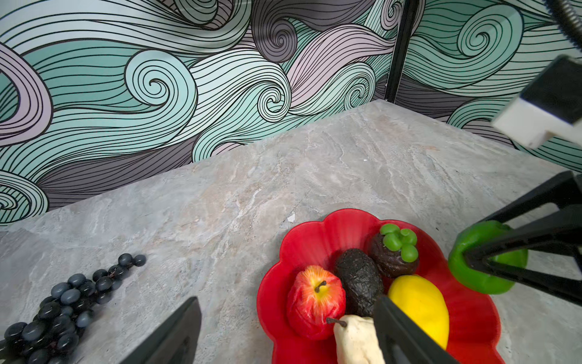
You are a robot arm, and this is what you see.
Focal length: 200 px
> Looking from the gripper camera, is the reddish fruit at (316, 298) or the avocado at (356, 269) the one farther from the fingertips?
The avocado
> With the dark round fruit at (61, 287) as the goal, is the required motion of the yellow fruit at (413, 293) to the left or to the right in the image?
Left
